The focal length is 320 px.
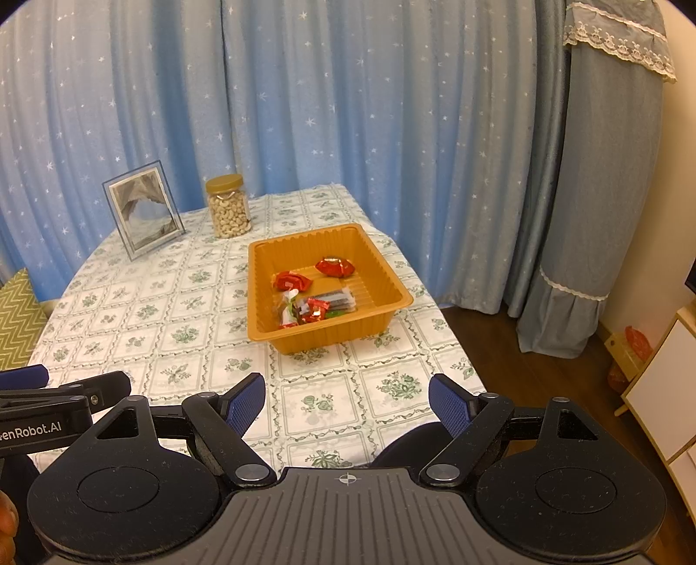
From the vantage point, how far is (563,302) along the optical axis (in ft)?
3.795

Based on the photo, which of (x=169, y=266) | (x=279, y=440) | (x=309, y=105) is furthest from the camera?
(x=309, y=105)

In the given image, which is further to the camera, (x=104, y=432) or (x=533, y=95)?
(x=533, y=95)

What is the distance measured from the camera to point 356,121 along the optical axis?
0.982 meters

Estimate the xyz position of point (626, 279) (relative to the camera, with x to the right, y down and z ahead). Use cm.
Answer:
(127.6, -9.7, 107.7)

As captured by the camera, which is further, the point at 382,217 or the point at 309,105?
the point at 382,217

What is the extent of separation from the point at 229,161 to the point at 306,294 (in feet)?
2.051

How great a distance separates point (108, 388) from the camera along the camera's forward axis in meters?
0.141

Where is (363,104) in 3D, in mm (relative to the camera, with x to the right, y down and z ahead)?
(55, -653, 946)

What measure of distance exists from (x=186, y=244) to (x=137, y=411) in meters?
0.776

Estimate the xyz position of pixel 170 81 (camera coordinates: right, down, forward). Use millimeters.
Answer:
(-562, -701, 752)

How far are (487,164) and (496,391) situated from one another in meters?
0.940

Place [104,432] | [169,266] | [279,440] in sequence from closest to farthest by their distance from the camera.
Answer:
[104,432] < [279,440] < [169,266]

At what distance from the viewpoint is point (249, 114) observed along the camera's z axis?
849mm

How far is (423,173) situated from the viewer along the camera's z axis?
1.042 meters

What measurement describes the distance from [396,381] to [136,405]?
0.350 metres

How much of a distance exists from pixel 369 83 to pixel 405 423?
1.020m

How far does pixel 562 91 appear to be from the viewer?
0.839 meters

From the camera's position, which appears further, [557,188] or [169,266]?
[557,188]

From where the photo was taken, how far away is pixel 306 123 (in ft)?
2.982

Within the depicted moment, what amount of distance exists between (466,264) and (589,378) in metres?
0.839

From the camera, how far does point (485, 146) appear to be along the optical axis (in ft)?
3.668

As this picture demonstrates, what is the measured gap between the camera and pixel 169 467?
5.3 cm
